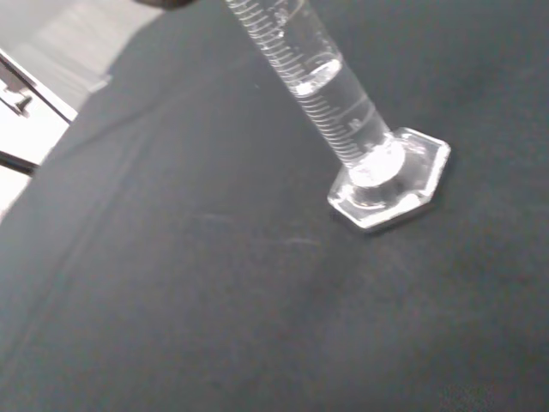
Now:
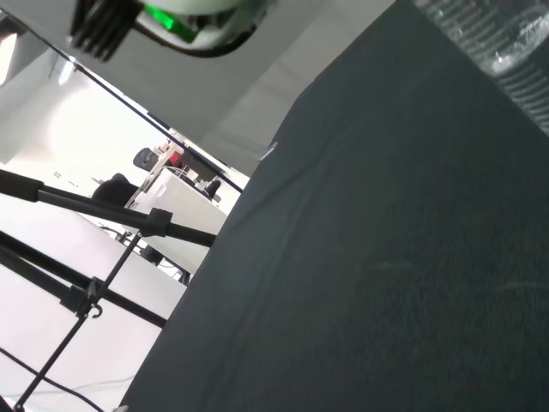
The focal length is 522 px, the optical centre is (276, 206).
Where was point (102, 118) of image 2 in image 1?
out of view
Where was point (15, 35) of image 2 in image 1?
out of view
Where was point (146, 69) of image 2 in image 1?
out of view
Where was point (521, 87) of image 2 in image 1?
[313, 109]
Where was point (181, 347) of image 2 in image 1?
out of view
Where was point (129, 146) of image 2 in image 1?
out of view
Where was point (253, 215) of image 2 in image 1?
[82, 150]
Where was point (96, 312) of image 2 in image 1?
out of view
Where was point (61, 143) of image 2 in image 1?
out of view
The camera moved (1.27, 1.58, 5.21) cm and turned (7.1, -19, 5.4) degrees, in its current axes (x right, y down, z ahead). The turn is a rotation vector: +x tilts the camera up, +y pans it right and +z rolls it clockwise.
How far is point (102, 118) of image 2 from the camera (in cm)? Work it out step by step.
Match in image 1: out of view, so can't triangulate
Estimated depth ≈ 680.4 cm
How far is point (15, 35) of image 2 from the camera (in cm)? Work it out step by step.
Match in image 1: out of view, so can't triangulate
Estimated depth ≈ 639.9 cm
